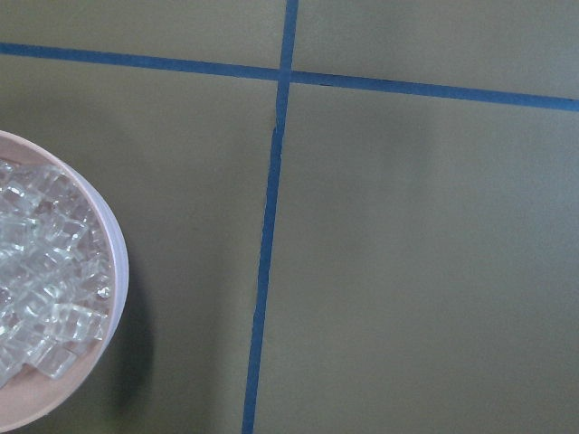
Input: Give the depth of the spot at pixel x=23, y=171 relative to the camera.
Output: 0.312 m
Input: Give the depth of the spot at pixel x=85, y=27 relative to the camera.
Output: 0.361 m
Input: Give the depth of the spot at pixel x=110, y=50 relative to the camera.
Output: 0.361 m
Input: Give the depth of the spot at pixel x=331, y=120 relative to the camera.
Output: 0.362 m
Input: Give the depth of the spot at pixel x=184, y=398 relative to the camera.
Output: 0.366 m
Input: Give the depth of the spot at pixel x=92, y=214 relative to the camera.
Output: 0.309 m
